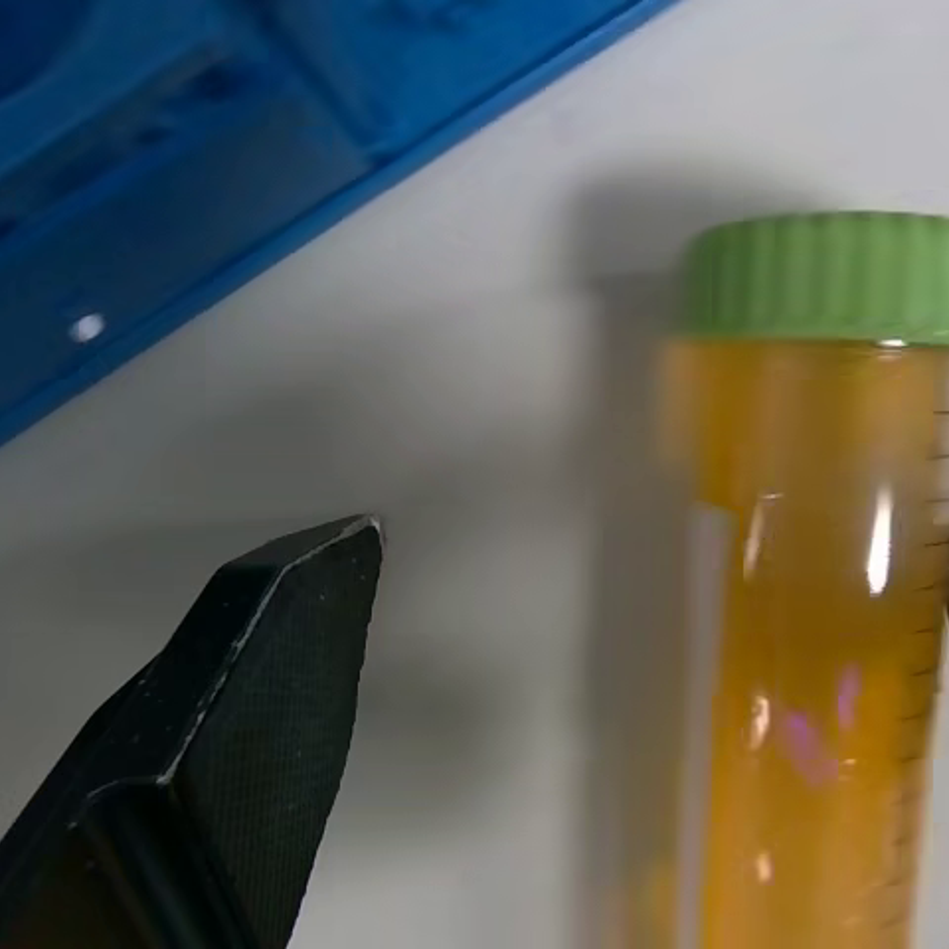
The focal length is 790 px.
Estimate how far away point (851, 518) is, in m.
0.08
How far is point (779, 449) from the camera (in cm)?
8.7
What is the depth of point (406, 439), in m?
0.12
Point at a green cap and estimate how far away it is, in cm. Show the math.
Position in the image: (855, 275)
Endpoints: (845, 338), (850, 212)
Size in the image = √((850 - 845)² + (338 - 212)²) = 126 px
Real size ≈ 1.4 cm
Depth = focal length · real size / size in the image = 790 · 1.4 / 126 = 8.8 cm
